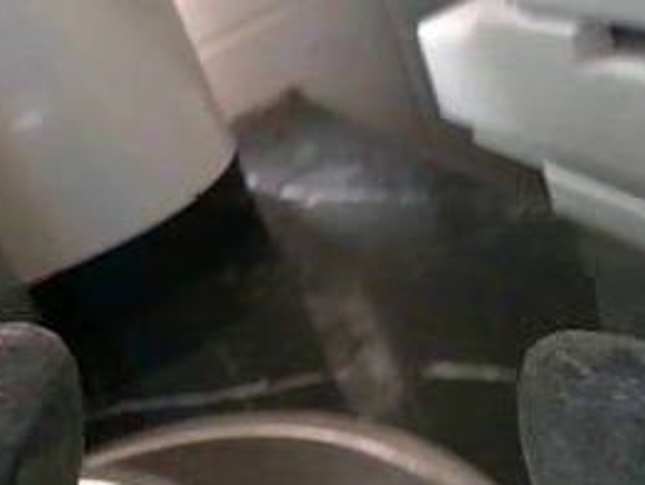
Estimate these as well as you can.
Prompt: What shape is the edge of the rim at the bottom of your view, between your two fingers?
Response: Curved, like part of a circle

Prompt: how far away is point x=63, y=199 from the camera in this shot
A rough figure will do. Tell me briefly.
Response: Depth: 0.39 metres.

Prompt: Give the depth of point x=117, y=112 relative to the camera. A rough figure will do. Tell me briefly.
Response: Close to 0.40 metres.

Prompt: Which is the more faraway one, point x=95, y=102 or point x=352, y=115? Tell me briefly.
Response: Point x=352, y=115, I'd say.

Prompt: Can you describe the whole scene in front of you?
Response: I see a dark surface with pale lines across it, and a pale wall behind it. A large white cylinder is at the upper left, and a white angular object is at the upper right. A curved rim is at the bottom, between my two dark gripper fingers.

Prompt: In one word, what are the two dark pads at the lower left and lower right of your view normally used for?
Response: Gripping

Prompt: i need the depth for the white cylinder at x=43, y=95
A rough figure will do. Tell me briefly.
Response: Depth: 0.38 metres.

